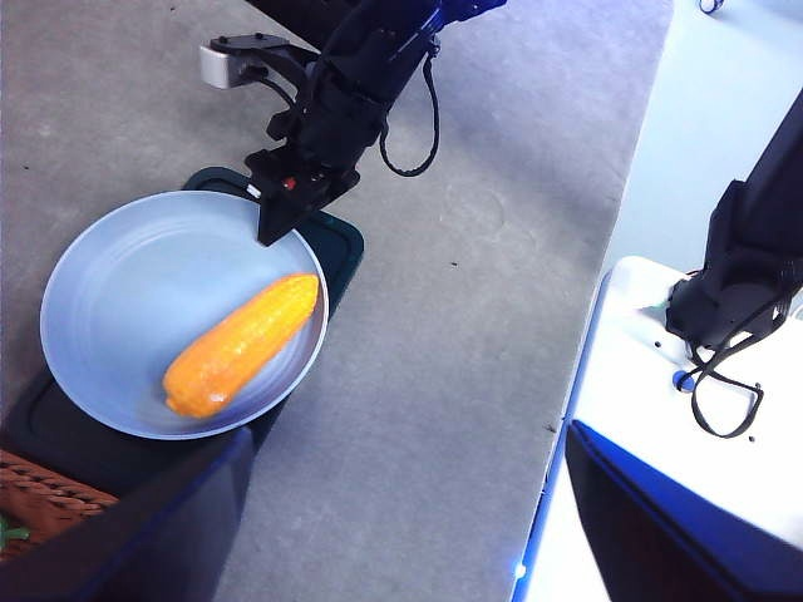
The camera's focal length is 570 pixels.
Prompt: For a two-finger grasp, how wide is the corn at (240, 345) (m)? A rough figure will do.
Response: 0.05 m

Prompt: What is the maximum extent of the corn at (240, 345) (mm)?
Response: 139 mm

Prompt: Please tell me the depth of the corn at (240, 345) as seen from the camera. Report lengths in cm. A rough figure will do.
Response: 40 cm

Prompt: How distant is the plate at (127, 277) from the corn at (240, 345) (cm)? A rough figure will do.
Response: 12 cm

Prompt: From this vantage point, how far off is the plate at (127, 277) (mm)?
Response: 451 mm

